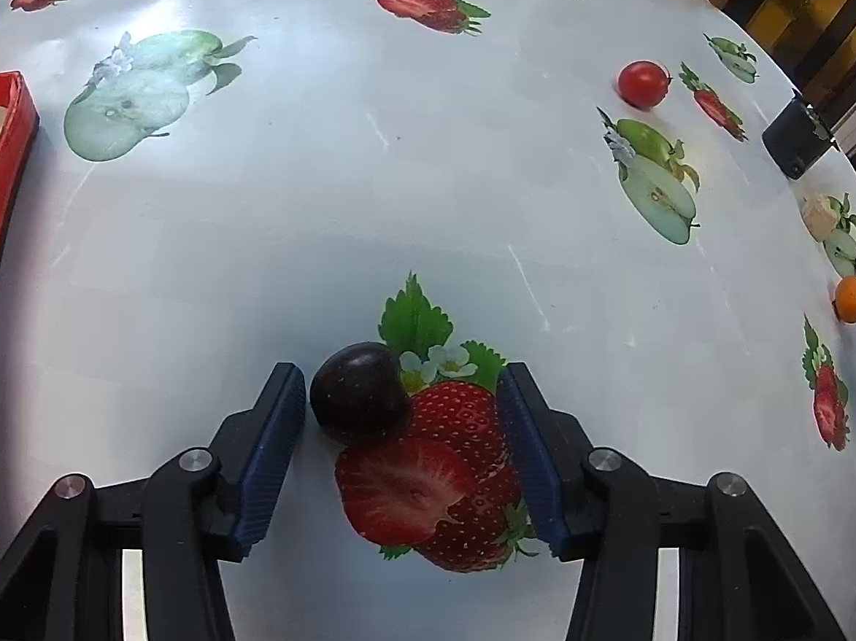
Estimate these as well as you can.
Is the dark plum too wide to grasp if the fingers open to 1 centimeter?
yes
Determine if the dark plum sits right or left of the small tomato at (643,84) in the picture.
left
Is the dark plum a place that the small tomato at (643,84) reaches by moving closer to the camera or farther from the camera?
closer
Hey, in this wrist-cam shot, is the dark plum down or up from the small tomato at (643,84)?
down
